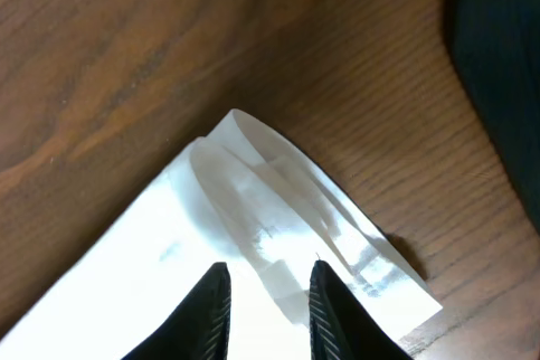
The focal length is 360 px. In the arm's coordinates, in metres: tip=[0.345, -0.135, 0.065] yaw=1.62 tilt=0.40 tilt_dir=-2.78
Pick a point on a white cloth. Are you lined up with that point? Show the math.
White cloth: pixel (243, 207)
Where the gripper would land: (290, 228)
Gap right in the image ≈ -0.022 m
Gap up in the image ≈ 0.009 m
Image right, in the arm's axes = (cos(yaw), sin(yaw)) = (cos(1.62), sin(1.62)) = (-0.049, 0.999)
Image up, in the arm's axes = (-sin(yaw), cos(yaw)) = (-0.999, -0.049)
Move = gap right × image right + gap up × image up = -0.022 × (-0.049, 0.999) + 0.009 × (-0.999, -0.049) = (-0.008, -0.022) m
Goal = tip + move = (0.345, -0.135) + (-0.008, -0.022) = (0.337, -0.157) m
Distance to move = √((-0.008)² + (-0.022)²) = 0.023 m
Lined up (within 0.02 m)? 0.023 ≥ 0.02, so no
